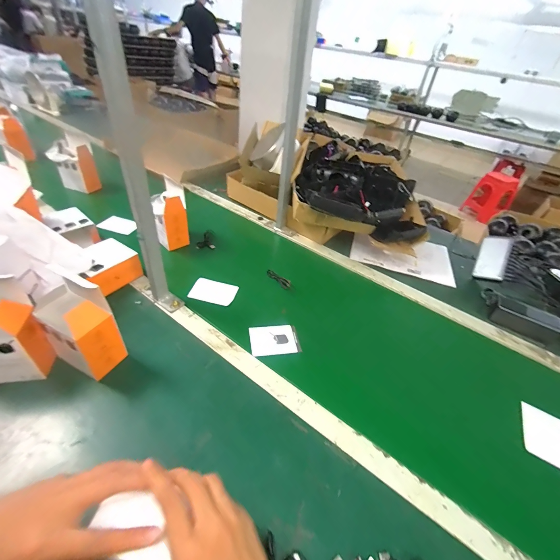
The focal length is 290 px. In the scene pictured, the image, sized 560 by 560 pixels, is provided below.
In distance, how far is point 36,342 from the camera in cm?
45.0

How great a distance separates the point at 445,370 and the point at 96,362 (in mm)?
691

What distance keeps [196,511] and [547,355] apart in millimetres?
747

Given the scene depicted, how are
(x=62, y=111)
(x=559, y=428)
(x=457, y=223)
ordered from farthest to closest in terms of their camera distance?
(x=457, y=223)
(x=62, y=111)
(x=559, y=428)

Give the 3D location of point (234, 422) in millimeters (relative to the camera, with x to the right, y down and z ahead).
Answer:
(-72, 222, 454)

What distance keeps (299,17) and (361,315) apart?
698mm

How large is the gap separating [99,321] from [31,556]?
27.1 centimetres

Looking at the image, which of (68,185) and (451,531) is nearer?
(451,531)

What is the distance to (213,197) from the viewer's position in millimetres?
1020

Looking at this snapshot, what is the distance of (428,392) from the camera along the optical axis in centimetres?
64.7

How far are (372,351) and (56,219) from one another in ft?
2.82

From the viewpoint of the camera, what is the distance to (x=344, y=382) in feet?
2.48

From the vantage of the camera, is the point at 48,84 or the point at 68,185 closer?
the point at 68,185

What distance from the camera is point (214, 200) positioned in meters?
1.01

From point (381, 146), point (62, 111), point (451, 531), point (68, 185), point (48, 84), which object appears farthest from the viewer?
point (381, 146)

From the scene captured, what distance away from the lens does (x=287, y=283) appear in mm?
716

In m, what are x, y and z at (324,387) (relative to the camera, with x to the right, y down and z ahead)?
(0.117, 0.285, 0.766)

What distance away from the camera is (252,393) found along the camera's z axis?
482 millimetres

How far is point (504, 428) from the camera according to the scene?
52.4 centimetres

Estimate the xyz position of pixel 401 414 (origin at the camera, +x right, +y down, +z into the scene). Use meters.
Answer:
(0.276, 0.305, 0.657)

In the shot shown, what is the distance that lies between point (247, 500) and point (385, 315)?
0.54m

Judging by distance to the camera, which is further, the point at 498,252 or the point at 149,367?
the point at 498,252

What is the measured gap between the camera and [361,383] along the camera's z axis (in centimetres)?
73.7
